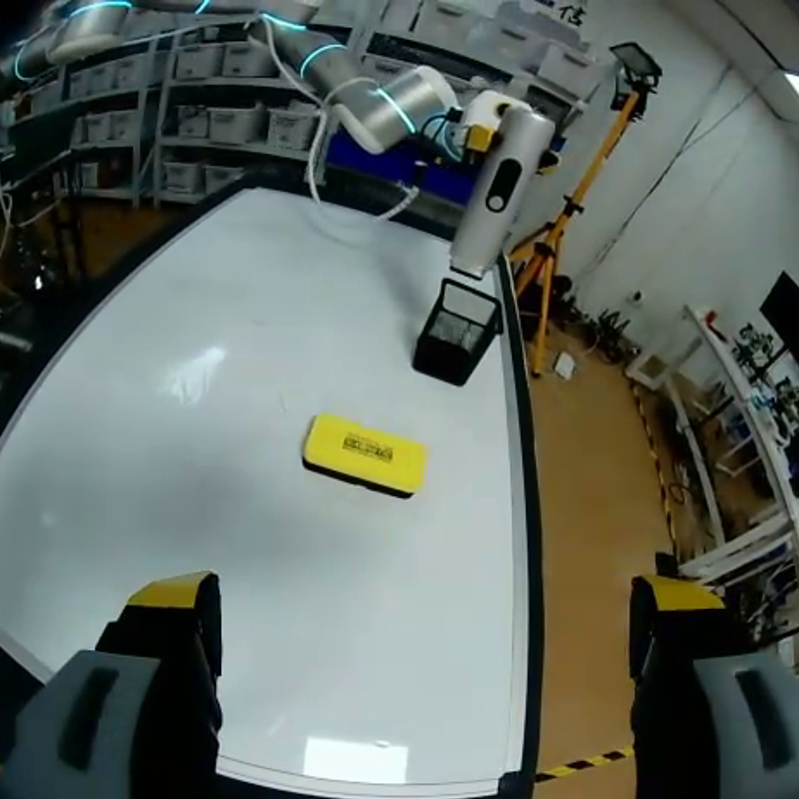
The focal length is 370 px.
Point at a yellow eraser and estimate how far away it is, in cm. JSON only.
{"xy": [345, 450], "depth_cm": 32.7}
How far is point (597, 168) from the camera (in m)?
1.331
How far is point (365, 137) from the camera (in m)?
0.413
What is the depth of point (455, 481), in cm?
37.2
